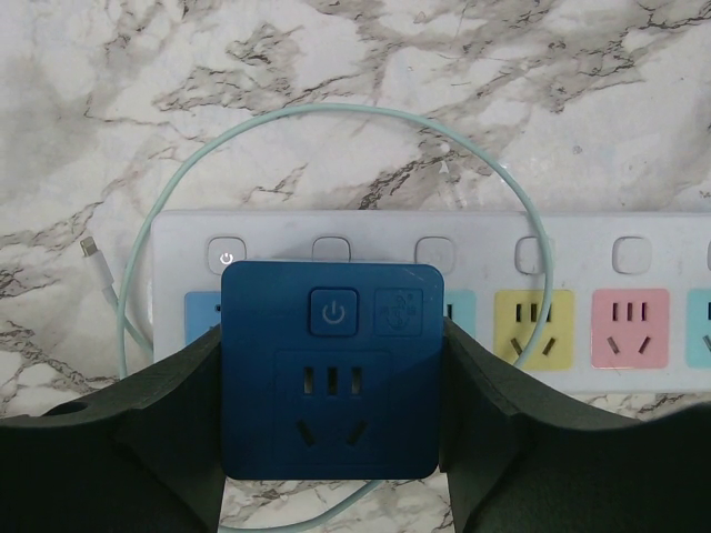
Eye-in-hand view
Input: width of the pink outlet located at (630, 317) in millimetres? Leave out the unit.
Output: 34
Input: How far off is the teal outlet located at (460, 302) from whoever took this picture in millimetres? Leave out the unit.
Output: 179
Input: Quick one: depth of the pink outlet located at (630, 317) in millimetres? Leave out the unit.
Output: 183
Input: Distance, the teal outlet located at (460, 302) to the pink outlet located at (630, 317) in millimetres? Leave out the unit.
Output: 74
